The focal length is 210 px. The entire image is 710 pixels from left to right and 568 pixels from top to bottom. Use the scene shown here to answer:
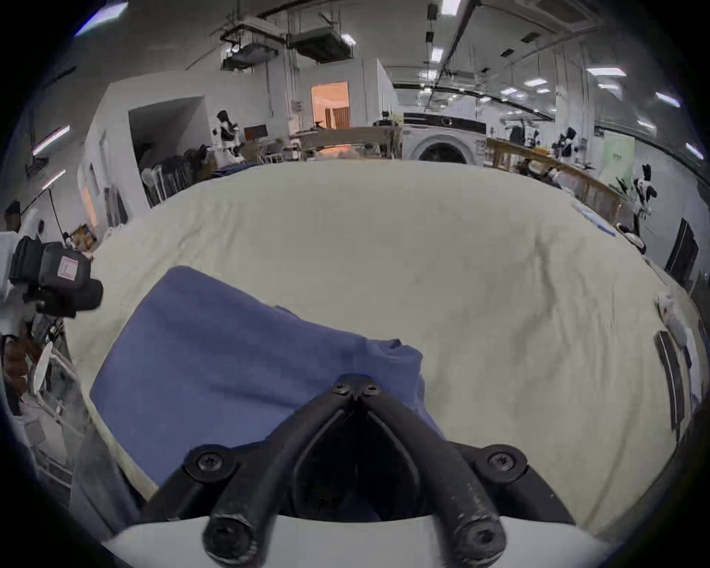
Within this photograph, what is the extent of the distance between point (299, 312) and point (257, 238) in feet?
0.556

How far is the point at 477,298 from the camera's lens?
176 millimetres

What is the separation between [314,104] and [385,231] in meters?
7.242

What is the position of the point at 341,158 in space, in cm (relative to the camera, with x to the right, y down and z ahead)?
(-13.3, -121.9, 180.4)

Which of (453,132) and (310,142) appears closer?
(453,132)

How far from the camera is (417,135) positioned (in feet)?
3.780

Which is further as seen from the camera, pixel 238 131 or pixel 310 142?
pixel 238 131

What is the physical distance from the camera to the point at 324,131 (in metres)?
1.294

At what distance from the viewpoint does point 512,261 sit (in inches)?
8.48

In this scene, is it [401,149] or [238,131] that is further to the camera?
[238,131]

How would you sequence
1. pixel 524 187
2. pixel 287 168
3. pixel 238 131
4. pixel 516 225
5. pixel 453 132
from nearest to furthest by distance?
pixel 516 225 < pixel 524 187 < pixel 287 168 < pixel 453 132 < pixel 238 131

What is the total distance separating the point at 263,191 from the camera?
48.6cm

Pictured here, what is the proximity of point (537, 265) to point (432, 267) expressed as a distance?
15.5 centimetres

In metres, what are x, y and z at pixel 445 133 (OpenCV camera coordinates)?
(0.601, -1.002, 1.086)

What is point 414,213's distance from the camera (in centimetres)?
32.1

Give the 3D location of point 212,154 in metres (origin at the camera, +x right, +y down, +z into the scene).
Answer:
(-3.251, -2.966, 3.488)

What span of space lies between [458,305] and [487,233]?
0.170 metres

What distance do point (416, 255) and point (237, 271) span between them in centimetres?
21.0

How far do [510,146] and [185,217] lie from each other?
1.818 metres

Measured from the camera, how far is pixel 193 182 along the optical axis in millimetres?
3517

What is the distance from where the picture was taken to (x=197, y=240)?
0.300 meters

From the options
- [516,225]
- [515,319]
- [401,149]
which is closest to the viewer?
[515,319]

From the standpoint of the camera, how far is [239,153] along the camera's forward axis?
9.871ft
